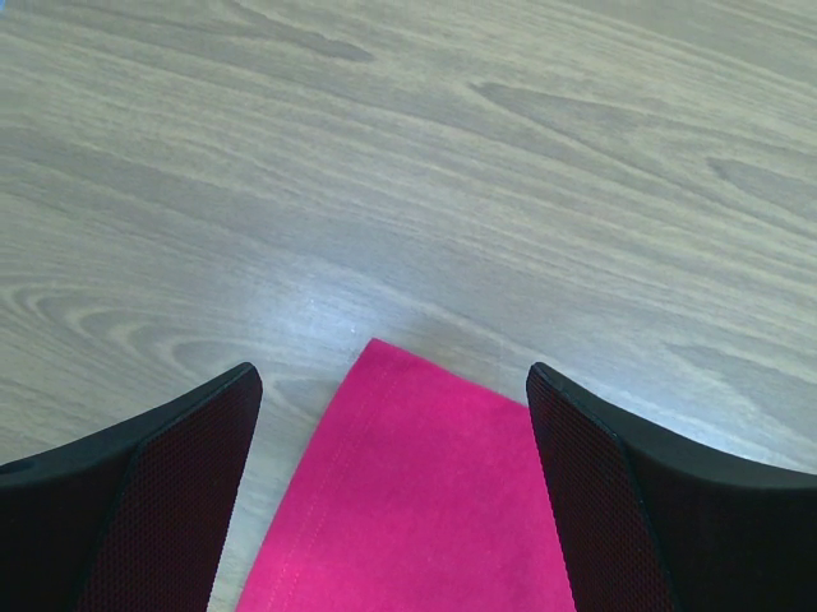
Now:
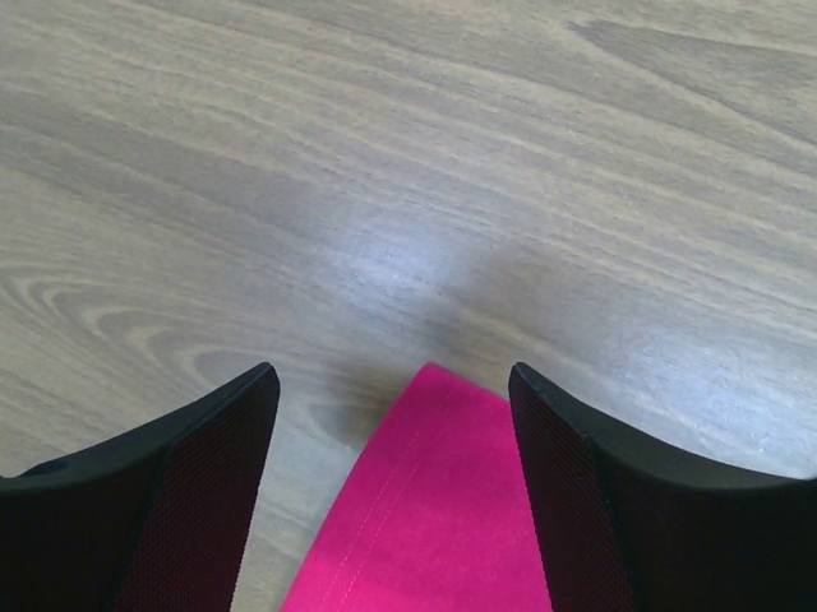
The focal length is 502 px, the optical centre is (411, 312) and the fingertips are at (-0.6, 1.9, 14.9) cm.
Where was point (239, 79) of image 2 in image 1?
[212, 119]
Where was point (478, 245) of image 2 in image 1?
[409, 246]
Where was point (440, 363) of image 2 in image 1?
[382, 339]
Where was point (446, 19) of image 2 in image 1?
[377, 78]
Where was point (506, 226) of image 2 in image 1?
[430, 231]
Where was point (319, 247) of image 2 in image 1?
[281, 251]
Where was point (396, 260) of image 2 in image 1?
[345, 259]
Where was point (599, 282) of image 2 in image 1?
[502, 271]
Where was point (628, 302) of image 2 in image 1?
[525, 285]
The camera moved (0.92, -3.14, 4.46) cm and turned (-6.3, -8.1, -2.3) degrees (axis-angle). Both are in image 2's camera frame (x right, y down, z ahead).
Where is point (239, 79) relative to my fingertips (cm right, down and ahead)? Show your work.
Same point in image 1: (212, 119)
Lens distortion: small
With the camera's turn undone = (212, 119) rotated by (6.3, 8.1, 2.3) degrees = (292, 56)
Disparity in x = 292 - 239 = 53 px
Pixels from centre = 292 - 411 = -119 px
Depth = (focal length × move right - pixels from centre × move ahead) / disparity = (502 × 0.92 - (-119) × 4.46) / 53 = (461.84 - (-530.74)) / 53 = 992.58 / 53 = 18.7 cm
Right of the camera ≈ -6.5 cm
Down from the camera ≈ -8.8 cm
Offset = (right, down, depth) - fingertips = (-6.5, -8.8, 18.7) - (-0.6, 1.9, 14.9) = (-5.9, -10.7, 3.8) cm
Between the fingers? no
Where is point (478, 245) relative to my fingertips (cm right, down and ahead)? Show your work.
Same point in image 1: (409, 246)
Lens distortion: small
With the camera's turn undone = (409, 246) rotated by (6.3, 8.1, 2.3) degrees = (485, 189)
Disparity in y = 189 - 245 = -56 px
Pixels from centre = 189 - 312 = -123 px
Depth = (focal length × move down - pixels from centre × move ahead) / disparity = (502 × (-3.14) - (-123) × 4.46) / (-56) = (-1576.28 - (-548.58)) / (-56) = -1027.7 / (-56) = 18.4 cm
Right of the camera = (x - centre x) × depth / focal length = (478 - 411) × 18.4 / 502 = 2.5 cm
Down from the camera = (y - centre y) × depth / focal length = (245 - 312) × 18.4 / 502 = -2.5 cm
Offset = (right, down, depth) - fingertips = (2.5, -2.5, 18.4) - (-0.6, 1.9, 14.9) = (3.1, -4.4, 3.5) cm
Between the fingers? no
